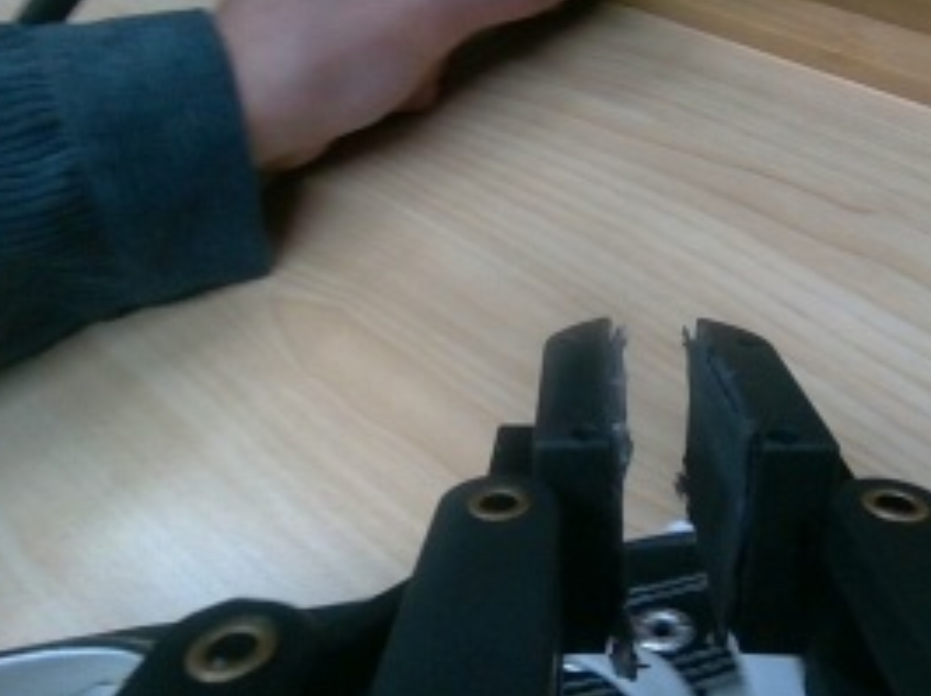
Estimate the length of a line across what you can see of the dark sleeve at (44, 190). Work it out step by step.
True size: about 9.9 cm
Endpoints: (37, 28), (52, 342)
Apparent size = sqrt((52 - 37)^2 + (342 - 28)^2) = 314 px
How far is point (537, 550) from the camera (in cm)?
6.7
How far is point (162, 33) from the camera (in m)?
0.220
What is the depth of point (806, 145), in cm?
25.3
